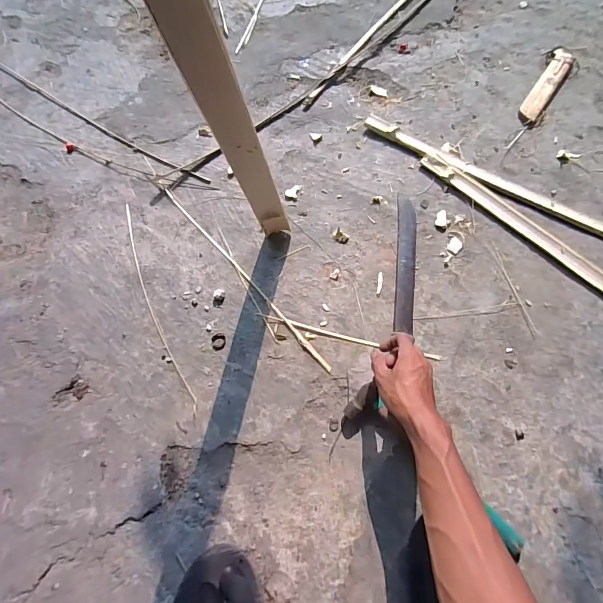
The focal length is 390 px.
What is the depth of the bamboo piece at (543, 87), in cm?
91.4
